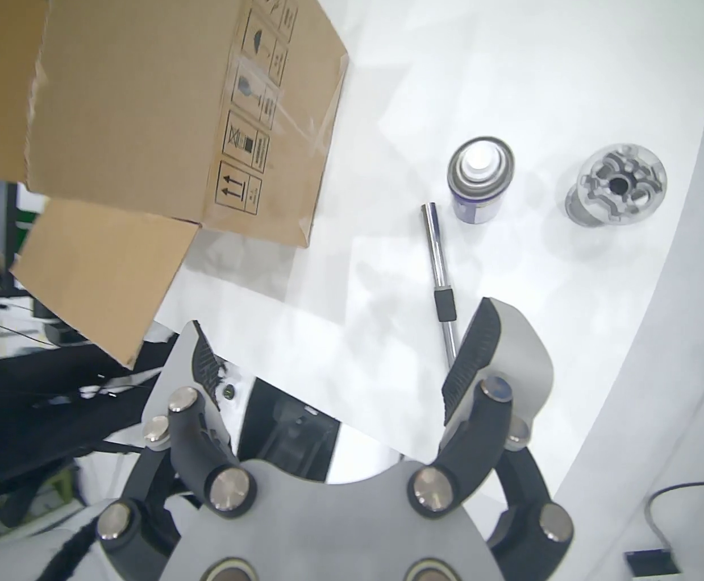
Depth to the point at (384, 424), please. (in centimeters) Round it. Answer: 33
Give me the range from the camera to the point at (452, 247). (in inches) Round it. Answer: 12
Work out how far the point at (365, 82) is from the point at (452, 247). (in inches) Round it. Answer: 9
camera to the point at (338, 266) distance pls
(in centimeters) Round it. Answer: 35
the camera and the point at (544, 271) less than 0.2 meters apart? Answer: no
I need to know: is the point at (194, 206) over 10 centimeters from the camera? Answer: yes
